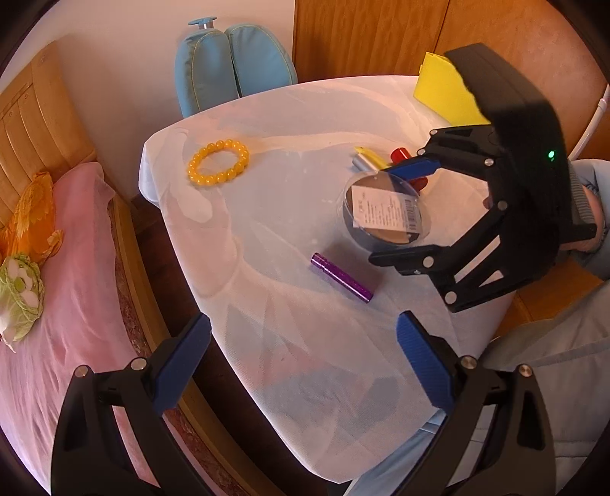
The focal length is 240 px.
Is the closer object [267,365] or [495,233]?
[495,233]

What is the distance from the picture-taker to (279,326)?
0.171m

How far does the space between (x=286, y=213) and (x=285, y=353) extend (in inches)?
4.99

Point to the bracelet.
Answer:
(218, 162)

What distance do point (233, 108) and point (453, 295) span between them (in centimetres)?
37.7

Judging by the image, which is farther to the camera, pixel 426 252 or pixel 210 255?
pixel 210 255

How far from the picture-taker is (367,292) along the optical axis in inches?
7.07

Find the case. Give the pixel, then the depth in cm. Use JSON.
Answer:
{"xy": [385, 214], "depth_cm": 16.9}

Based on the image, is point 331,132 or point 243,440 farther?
point 243,440

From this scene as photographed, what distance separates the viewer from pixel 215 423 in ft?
1.896

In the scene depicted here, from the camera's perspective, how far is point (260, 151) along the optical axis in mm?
263

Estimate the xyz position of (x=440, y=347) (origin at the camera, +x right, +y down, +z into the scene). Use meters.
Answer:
(0.054, 0.038, 0.075)

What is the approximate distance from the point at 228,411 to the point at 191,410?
257 mm

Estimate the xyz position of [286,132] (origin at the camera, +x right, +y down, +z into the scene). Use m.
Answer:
(-0.022, -0.156, 0.284)

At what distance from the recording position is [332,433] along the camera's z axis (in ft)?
0.434

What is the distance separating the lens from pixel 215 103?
1.954 feet

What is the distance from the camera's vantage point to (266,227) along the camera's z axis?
0.211 meters

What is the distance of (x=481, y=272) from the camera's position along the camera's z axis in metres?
0.101

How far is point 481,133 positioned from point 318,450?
0.883 feet
